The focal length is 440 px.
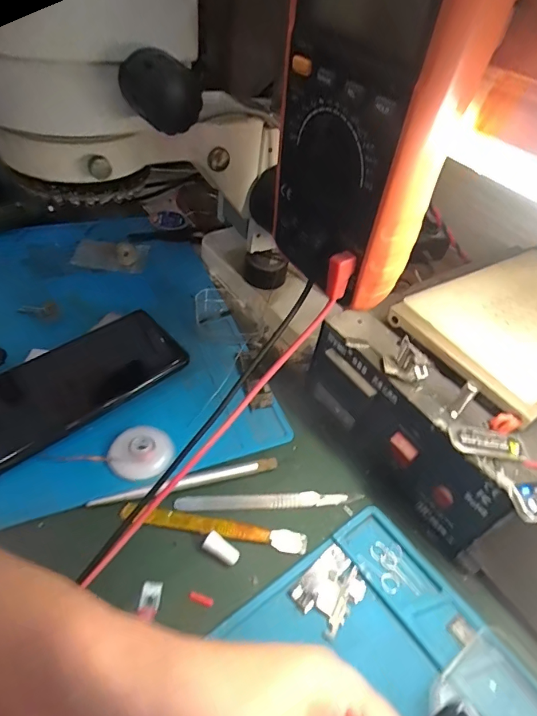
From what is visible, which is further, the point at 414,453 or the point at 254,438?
the point at 254,438

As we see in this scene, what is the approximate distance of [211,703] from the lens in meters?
0.150

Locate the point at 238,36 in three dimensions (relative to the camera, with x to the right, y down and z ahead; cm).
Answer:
(-2.2, -23.7, 32.3)

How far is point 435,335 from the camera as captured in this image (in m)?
0.291

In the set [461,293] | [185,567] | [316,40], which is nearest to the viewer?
[316,40]

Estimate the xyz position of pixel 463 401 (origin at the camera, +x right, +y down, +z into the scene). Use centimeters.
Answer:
(11.5, 2.5, 25.8)

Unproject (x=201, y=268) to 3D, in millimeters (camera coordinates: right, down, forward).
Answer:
(-73, -96, 473)

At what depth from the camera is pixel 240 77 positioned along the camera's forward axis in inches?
13.39

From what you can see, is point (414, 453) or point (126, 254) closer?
point (414, 453)

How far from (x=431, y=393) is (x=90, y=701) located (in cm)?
22.7

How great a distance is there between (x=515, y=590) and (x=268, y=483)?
0.166m

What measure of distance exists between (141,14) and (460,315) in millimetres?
256

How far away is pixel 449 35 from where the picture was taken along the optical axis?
0.148 meters

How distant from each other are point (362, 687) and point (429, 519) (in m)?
0.134

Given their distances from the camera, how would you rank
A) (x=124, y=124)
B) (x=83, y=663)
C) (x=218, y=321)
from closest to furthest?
(x=83, y=663) < (x=124, y=124) < (x=218, y=321)

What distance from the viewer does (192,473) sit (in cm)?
30.6

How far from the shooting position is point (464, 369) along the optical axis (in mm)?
277

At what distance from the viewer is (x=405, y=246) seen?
0.219 meters

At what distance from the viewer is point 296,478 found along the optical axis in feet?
1.043

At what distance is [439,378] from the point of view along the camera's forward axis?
0.939ft

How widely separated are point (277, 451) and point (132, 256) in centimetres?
26.8

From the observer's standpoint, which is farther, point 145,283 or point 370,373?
point 145,283

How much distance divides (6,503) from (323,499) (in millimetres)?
208
